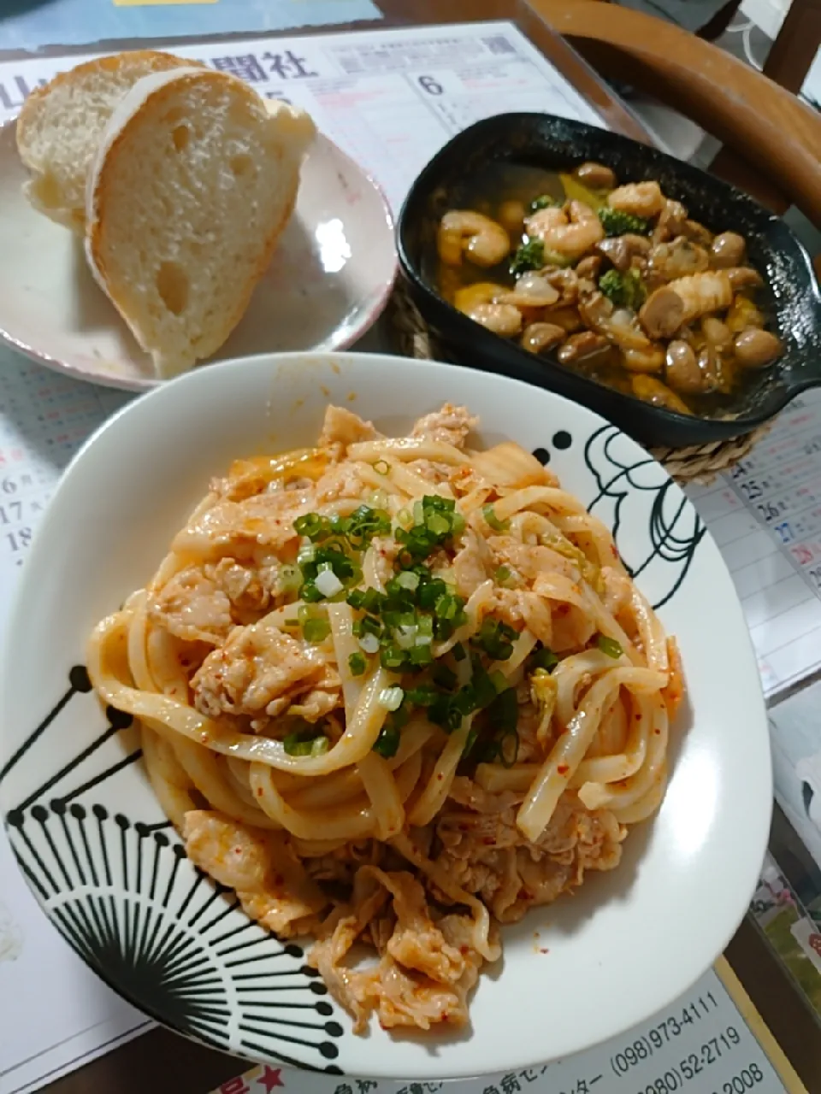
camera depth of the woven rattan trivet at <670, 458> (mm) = 422
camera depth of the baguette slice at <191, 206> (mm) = 419
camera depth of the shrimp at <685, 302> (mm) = 471
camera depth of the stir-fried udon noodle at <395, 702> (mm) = 316
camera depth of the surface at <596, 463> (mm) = 380
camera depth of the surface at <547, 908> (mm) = 326
